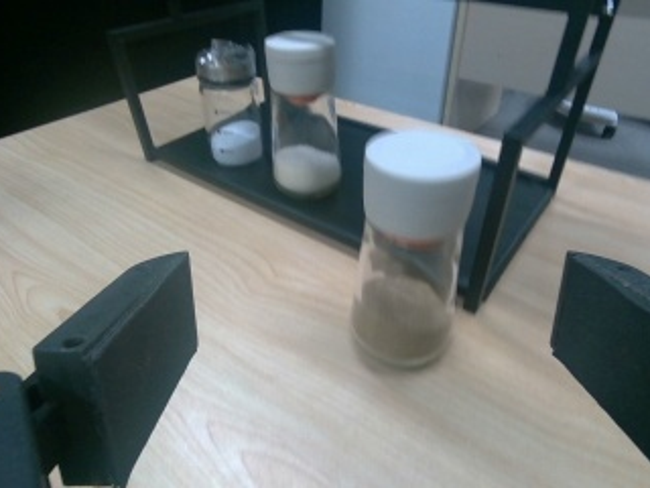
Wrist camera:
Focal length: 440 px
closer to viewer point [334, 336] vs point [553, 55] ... Point [334, 336].
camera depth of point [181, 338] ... 3.6 inches.
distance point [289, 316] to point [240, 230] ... 4.5 inches.
